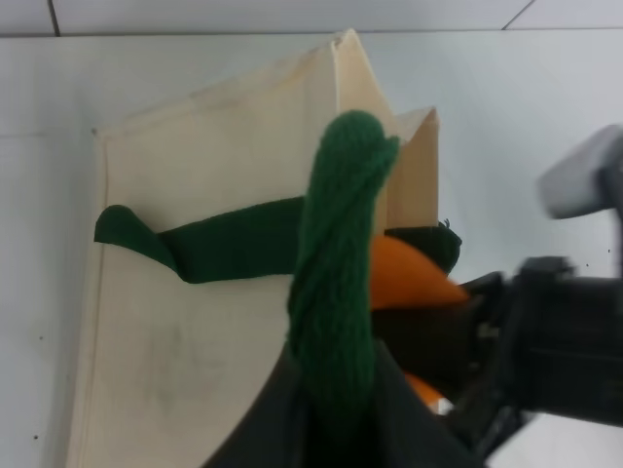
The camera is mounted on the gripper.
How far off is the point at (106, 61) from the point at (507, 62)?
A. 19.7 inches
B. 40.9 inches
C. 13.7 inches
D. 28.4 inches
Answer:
C
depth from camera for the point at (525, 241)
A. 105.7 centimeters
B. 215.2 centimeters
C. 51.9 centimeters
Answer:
C
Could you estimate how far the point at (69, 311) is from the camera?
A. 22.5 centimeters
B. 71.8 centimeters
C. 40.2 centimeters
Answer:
C
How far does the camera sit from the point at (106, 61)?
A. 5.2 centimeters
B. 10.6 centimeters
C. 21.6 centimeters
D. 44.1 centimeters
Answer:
D
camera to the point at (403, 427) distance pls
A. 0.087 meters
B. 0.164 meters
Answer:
A
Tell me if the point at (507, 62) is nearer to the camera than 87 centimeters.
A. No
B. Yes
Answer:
B
